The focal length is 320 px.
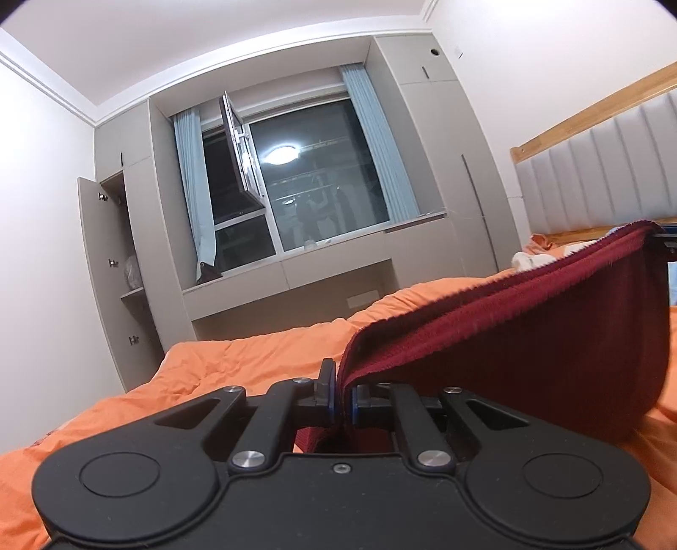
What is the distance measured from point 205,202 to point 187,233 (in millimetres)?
287

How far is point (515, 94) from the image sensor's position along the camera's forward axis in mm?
1500

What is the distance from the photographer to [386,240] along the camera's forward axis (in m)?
1.986

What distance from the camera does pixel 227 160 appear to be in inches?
96.53

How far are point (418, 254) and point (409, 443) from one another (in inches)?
79.52

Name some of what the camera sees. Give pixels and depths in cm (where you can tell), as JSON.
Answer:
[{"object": "window", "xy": [305, 186]}, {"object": "orange bedspread", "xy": [237, 360], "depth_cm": 121.7}, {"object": "dark red garment", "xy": [528, 338]}, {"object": "open cabinet door", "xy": [105, 275], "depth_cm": 174.7}, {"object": "padded grey headboard", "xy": [600, 178], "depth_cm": 93.3}]

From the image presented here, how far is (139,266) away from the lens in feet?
6.084

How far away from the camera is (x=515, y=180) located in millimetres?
1894

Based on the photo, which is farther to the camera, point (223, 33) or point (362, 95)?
point (362, 95)

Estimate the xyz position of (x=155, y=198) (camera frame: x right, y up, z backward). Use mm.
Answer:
(-1280, 643, -1836)

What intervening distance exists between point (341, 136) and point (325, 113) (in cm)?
27.8

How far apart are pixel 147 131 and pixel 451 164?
2.244m

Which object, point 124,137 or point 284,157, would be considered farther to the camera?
point 284,157

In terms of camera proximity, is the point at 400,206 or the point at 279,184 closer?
the point at 400,206

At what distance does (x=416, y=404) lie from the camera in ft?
0.284

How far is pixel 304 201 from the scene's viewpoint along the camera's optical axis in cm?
278.9

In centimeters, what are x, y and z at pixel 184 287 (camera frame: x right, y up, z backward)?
(-105.6, 3.4, -193.2)

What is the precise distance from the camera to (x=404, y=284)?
2.009 meters
